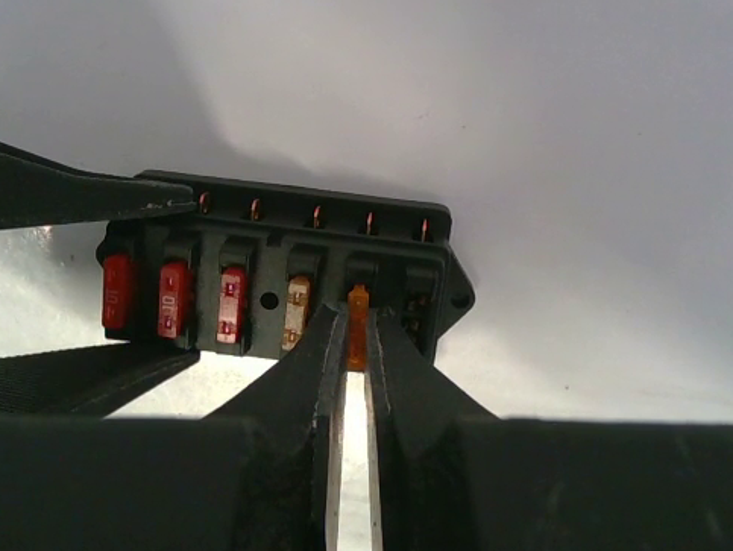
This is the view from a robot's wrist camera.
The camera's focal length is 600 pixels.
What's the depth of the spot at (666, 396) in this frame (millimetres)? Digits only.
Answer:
191
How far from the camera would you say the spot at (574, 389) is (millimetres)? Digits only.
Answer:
192
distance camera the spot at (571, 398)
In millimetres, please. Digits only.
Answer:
193
